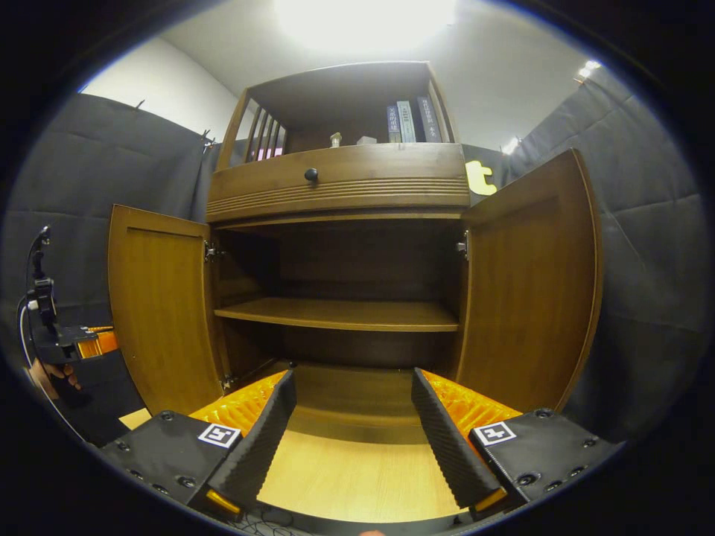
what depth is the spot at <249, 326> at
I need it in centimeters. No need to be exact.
65 cm
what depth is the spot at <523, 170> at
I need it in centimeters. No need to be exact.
101 cm
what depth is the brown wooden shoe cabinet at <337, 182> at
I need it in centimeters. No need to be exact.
42 cm
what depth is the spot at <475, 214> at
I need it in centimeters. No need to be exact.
33 cm
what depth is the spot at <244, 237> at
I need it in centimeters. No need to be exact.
64 cm
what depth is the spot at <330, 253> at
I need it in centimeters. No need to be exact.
82 cm
